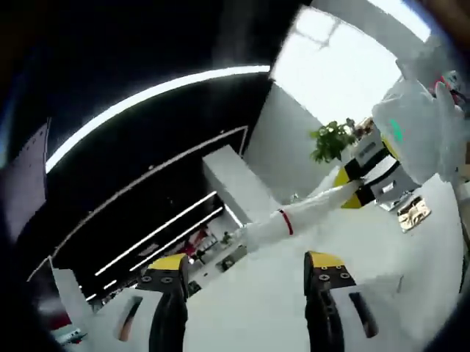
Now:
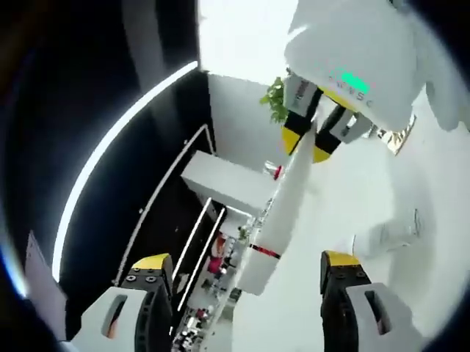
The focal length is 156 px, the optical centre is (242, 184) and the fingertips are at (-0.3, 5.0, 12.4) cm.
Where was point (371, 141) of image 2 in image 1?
[389, 215]
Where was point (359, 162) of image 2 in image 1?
[373, 227]
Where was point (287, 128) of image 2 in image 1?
[344, 169]
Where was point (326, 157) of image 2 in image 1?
[357, 206]
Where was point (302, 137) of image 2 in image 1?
[351, 181]
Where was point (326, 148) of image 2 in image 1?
[361, 199]
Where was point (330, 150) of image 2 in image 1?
[363, 203]
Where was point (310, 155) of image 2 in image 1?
[345, 198]
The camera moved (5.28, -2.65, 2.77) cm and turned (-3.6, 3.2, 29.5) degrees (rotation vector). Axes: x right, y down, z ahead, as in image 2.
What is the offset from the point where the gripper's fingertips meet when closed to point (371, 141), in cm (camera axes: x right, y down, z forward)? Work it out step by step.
In image 1: (389, 215)
Lens distortion: too large to triangulate
Depth by eye: about 18.7 cm
Right of the camera: about 21.7 cm
Down from the camera: about -7.2 cm
Offset = (right, down, depth) - fingertips = (21.7, -7.2, 18.7) - (-0.3, 5.0, 12.4) = (22.0, -12.2, 6.3) cm
Would closing now pinch that exact spot? no
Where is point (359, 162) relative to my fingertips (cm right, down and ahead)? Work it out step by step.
In image 1: (373, 227)
Lens distortion: too large to triangulate
Depth by eye: about 21.7 cm
Right of the camera: about 20.8 cm
Down from the camera: about -3.9 cm
Offset = (right, down, depth) - fingertips = (20.8, -3.9, 21.7) - (-0.3, 5.0, 12.4) = (21.1, -8.9, 9.3) cm
Would closing now pinch that exact spot? no
